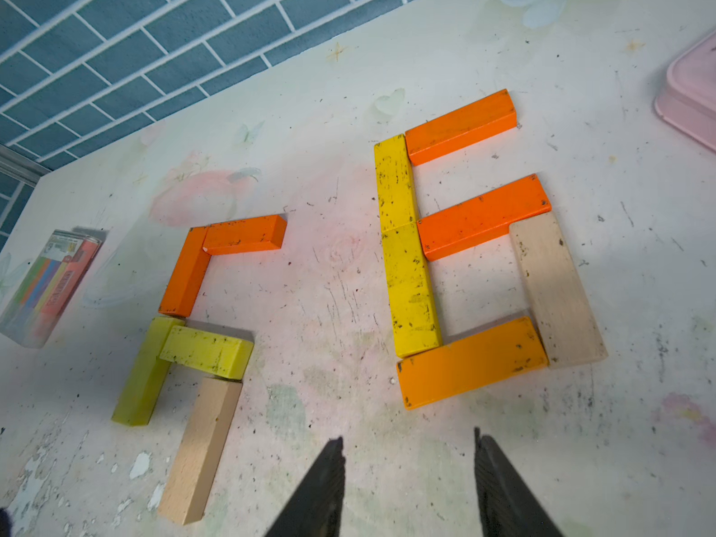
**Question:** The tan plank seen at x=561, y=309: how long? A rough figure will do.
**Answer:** 9cm

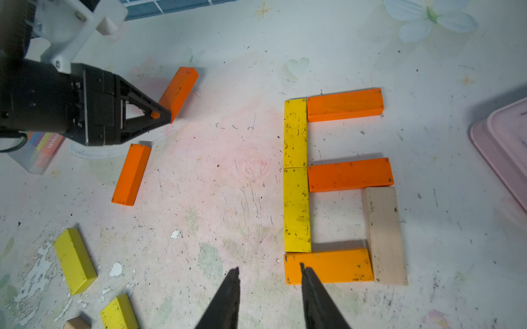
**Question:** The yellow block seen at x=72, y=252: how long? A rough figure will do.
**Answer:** 9cm

